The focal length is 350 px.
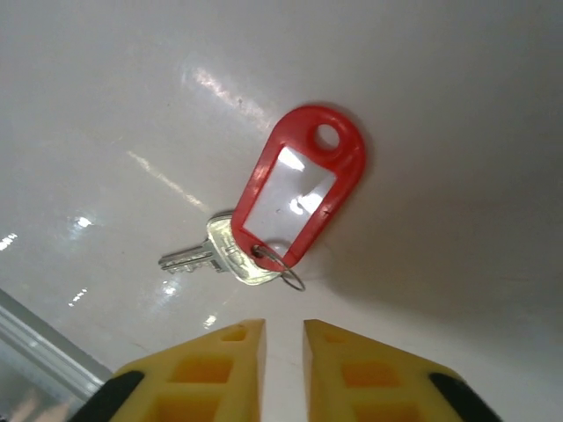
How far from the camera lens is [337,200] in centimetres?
7.9

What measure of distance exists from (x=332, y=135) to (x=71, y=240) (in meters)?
0.131

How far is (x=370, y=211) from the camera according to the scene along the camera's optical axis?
80 mm

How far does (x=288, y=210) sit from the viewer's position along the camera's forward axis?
3.43 inches

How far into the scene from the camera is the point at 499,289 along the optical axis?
7.7 centimetres

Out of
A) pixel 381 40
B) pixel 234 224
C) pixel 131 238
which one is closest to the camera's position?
pixel 381 40

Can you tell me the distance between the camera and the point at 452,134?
0.064 m

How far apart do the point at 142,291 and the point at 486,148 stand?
13.7cm

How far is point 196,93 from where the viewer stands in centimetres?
8.2

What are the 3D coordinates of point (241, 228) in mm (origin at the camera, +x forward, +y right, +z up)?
(96, -11, -5)

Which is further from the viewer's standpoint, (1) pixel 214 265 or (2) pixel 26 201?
(2) pixel 26 201

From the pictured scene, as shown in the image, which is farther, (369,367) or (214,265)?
(214,265)

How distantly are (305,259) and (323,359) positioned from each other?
32 mm

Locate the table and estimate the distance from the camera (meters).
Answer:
(440,105), 0.062 meters

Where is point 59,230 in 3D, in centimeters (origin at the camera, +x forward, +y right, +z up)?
(14.9, -9.6, -0.9)

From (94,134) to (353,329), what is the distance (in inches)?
3.90

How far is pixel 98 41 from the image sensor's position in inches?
3.37

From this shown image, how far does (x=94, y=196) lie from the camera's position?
12.4 centimetres

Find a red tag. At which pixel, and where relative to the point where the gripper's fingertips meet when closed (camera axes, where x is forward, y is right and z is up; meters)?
[303, 189], offset (-0.012, 0.004, 0.039)
